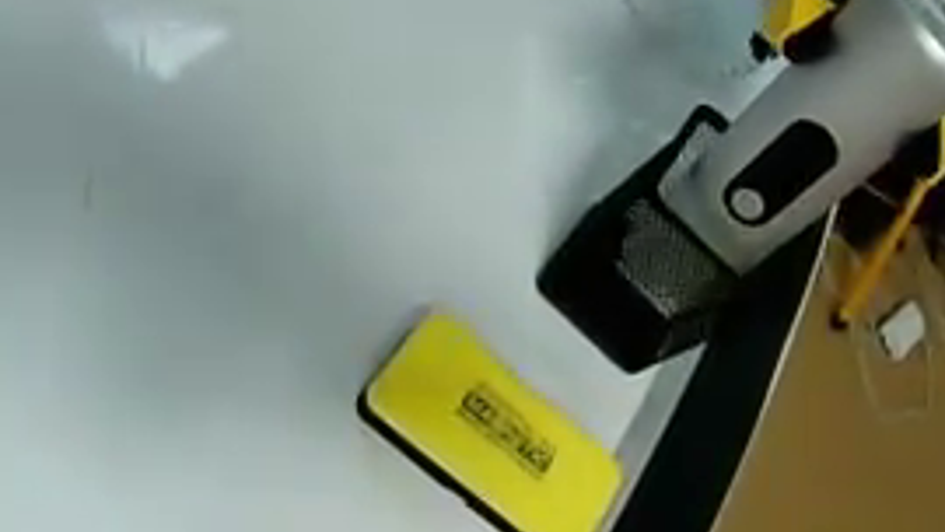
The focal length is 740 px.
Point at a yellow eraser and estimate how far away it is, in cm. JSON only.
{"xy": [442, 397], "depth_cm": 29.0}
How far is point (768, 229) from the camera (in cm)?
26.9
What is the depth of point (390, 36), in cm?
37.2
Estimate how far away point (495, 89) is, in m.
0.389
